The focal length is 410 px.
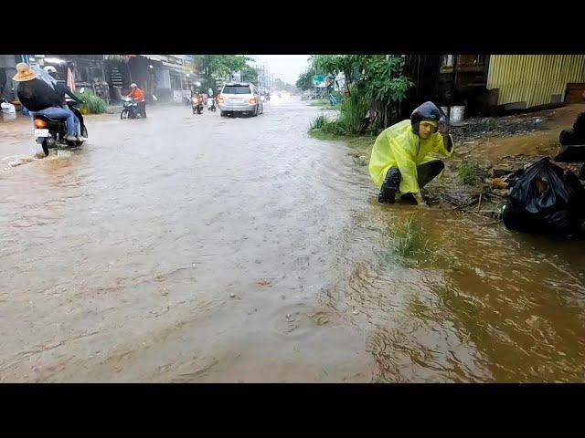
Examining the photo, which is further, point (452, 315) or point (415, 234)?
point (415, 234)

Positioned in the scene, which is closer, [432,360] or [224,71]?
[432,360]

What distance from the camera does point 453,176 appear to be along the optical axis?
5684 millimetres

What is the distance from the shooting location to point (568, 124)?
762cm

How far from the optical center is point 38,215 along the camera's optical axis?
4191mm

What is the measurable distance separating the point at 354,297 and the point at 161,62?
2874cm

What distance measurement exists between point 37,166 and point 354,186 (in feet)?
16.4

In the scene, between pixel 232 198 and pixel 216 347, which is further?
pixel 232 198

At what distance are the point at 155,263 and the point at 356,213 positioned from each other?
2170 mm

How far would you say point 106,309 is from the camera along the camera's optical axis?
7.99 feet

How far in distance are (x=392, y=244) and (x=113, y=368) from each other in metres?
2.32

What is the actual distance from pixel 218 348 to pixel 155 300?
2.22 feet

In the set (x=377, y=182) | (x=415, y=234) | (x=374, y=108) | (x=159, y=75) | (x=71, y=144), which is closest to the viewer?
(x=415, y=234)

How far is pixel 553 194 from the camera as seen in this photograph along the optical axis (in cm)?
322

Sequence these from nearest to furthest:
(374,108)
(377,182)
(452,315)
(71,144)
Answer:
(452,315)
(377,182)
(71,144)
(374,108)

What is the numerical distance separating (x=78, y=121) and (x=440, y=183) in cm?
676

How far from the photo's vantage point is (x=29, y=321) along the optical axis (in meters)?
2.31

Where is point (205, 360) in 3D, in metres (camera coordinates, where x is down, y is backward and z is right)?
(0.69, -1.99, -0.43)

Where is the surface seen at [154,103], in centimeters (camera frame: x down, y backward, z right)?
(-743, -2630, -890)

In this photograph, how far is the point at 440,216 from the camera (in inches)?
164

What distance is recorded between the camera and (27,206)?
14.7ft

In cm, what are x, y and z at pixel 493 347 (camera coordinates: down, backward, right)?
(66, -210, 103)

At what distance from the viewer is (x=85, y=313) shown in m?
2.40
